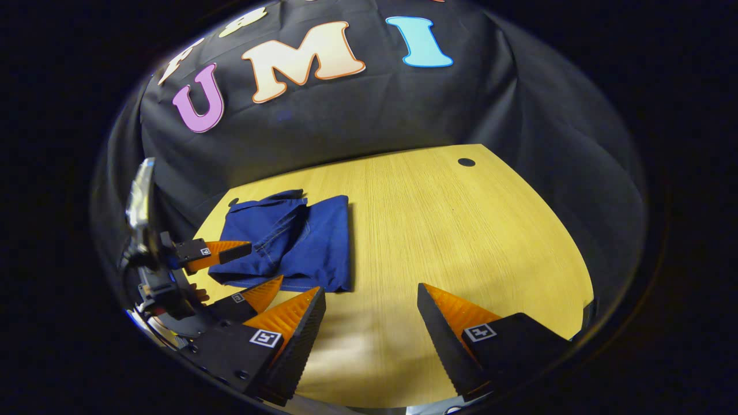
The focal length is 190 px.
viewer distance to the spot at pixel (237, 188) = 711 mm
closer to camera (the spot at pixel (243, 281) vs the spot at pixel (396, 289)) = The spot at pixel (396, 289)
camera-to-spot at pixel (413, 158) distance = 568 mm
